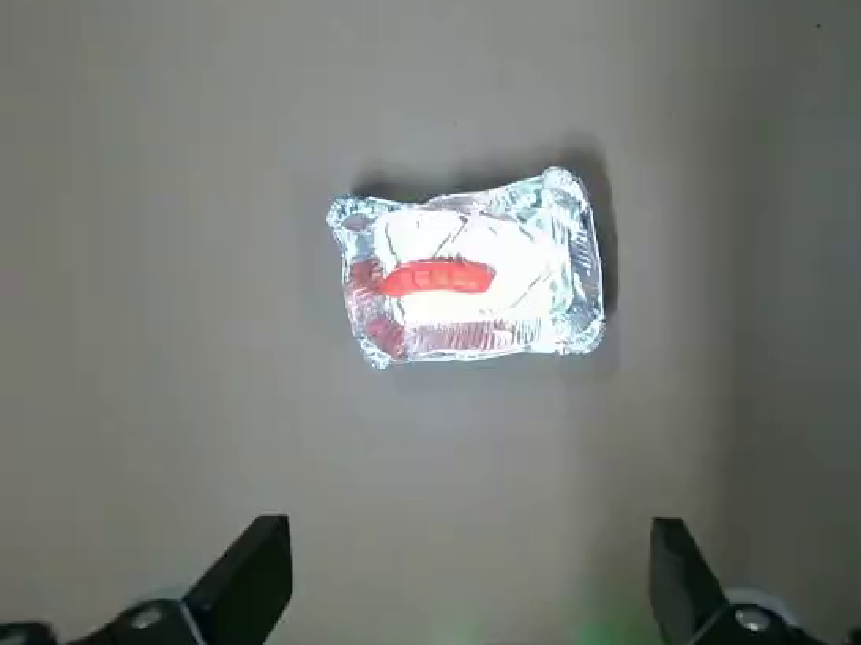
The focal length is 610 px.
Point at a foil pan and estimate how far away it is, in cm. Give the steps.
Position in the image: (576, 333)
Endpoints: (344, 291), (599, 256)
Apparent size = sqrt((599 - 344)**2 + (291 - 256)**2) = 257 px
Physical size ~ 22.5 cm
Distance from the camera = focal length * physical size / apparent size = 610 * 22.5 / 257 = 53.4 cm
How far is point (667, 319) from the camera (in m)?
0.561
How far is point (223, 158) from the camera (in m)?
0.557
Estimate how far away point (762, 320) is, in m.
0.552
